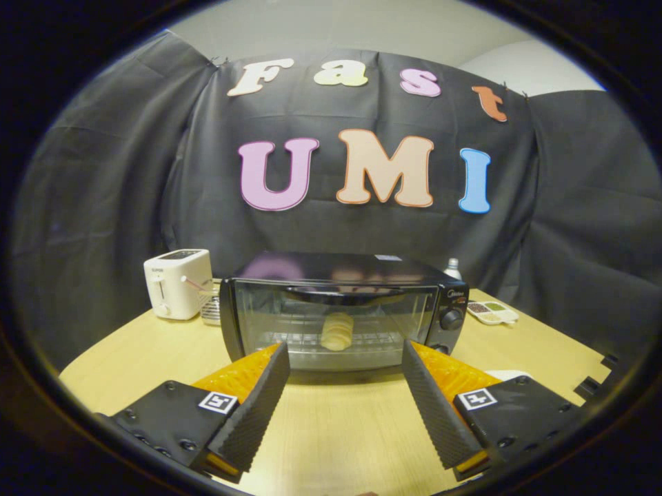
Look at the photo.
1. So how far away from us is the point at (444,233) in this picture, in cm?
approximately 77.9 cm
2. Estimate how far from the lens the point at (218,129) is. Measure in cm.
approximately 71.9 cm
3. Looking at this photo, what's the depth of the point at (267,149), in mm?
approximately 739 mm
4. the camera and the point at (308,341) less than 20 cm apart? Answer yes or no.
no
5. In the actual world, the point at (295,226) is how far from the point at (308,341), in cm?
approximately 55.5 cm
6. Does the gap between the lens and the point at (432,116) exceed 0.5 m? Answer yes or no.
yes
